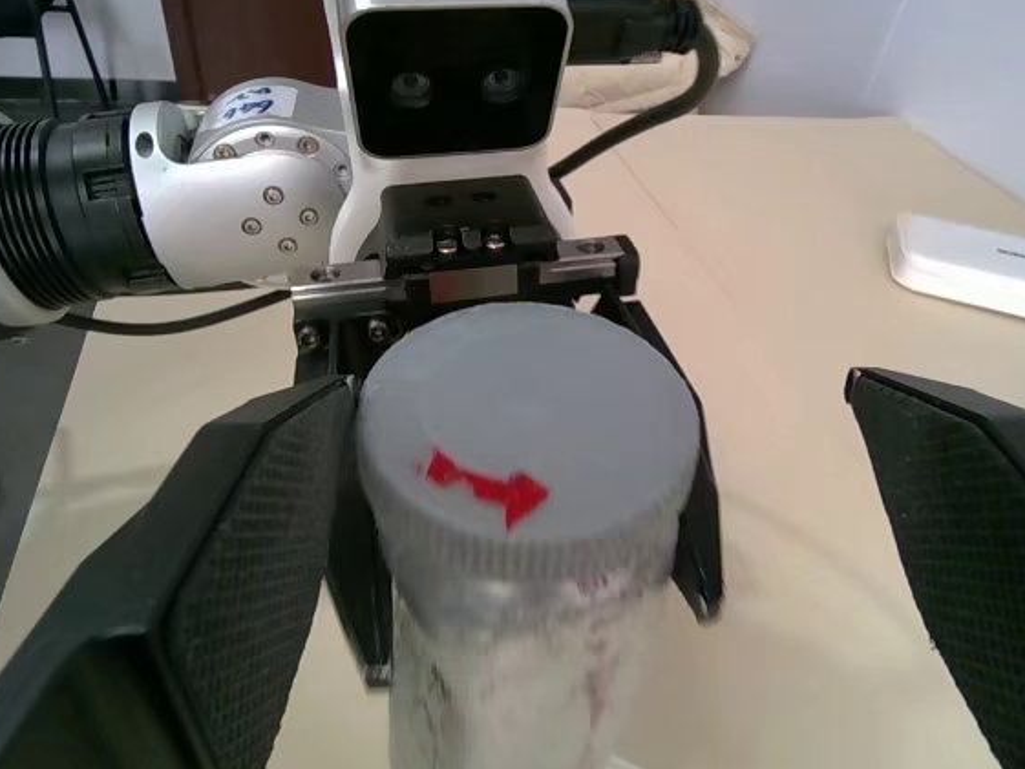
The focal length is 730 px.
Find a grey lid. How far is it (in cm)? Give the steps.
Location: (530, 433)
Endpoints: (359, 441), (698, 441)
Span in the image = 698 - 359 = 339 px
Actual span: about 4.7 cm
Depth = focal length * actual span / span in the image = 730 * 4.7 / 339 = 10.1 cm
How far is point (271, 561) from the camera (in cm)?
7.3
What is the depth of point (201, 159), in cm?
21.2
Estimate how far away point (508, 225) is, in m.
0.158
